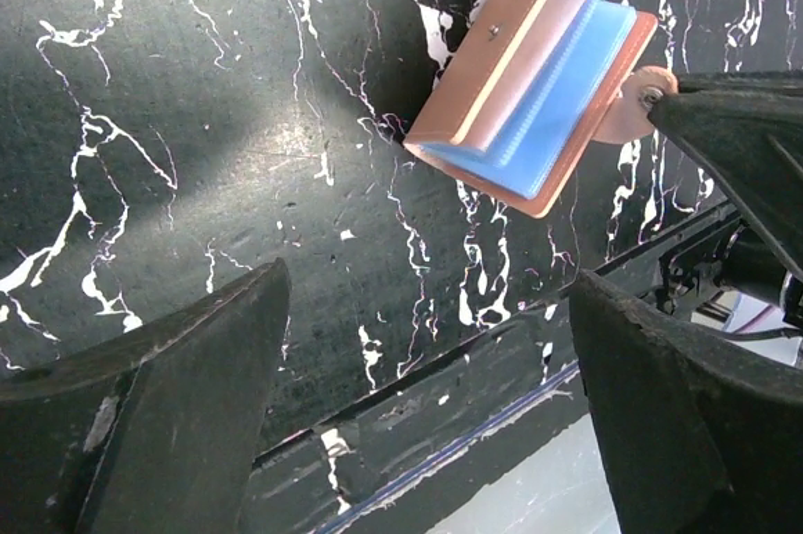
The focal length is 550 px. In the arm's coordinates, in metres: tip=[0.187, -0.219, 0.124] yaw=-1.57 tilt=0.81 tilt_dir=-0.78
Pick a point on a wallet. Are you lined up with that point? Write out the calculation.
Wallet: at (521, 98)
Where the gripper would land, going straight down: (277, 183)
Error right in the image ≈ 0.078 m
Error up in the image ≈ 0.037 m
Image right, in the arm's axes = (cos(yaw), sin(yaw)) = (cos(-1.57), sin(-1.57)) = (0.001, -1.000)
Image up, in the arm's axes = (-sin(yaw), cos(yaw)) = (1.000, 0.001)
Move = error right * image right + error up * image up = 0.078 * (0.001, -1.000) + 0.037 * (1.000, 0.001) = (0.037, -0.078) m
New position = tip + move = (0.187, -0.219) + (0.037, -0.078) = (0.224, -0.297) m
Distance to move = sqrt(0.037^2 + (-0.078)^2) = 0.086 m
Lined up (within 0.02 m)? 0.086 >= 0.02, so no
